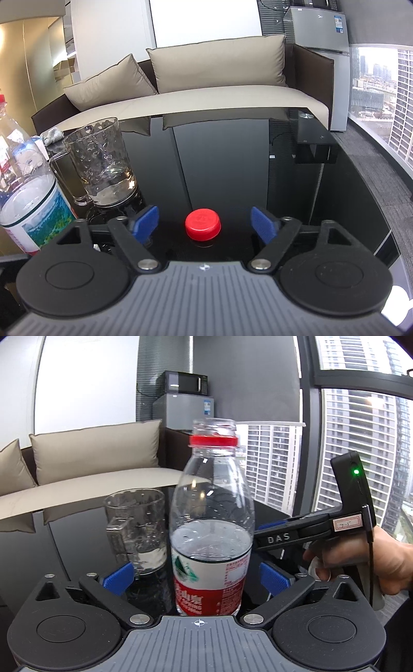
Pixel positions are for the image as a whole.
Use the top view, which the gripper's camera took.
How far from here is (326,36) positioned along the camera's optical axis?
109.0cm

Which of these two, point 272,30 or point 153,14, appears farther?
point 272,30

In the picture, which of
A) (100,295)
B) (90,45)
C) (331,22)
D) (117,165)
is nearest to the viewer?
(100,295)

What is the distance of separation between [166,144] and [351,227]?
13.95 inches

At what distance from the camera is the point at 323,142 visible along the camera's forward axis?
30.5cm

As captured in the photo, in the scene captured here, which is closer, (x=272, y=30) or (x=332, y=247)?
(x=332, y=247)

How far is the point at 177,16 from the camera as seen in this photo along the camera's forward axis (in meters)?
1.332

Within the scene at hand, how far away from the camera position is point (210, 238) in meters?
0.177

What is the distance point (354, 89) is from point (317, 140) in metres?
1.653

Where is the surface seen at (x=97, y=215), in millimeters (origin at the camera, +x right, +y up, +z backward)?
(-144, -68, -217)

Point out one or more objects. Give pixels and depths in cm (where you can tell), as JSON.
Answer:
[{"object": "grey cloth", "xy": [53, 136], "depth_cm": 63.2}, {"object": "red cap", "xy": [203, 224], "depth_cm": 18.1}, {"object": "mug", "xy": [101, 165], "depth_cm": 20.4}, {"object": "beige sofa", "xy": [207, 85]}, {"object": "bottle", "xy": [28, 190]}]

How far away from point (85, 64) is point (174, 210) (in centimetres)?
236.0

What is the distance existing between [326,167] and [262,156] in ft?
0.335

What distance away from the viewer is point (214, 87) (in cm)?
123.5

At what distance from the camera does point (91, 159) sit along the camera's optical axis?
19.5cm

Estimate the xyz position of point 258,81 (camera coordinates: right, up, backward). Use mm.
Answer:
(356, 571, -1217)

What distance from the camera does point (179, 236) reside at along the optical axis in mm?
185

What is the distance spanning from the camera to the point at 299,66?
1.110 metres
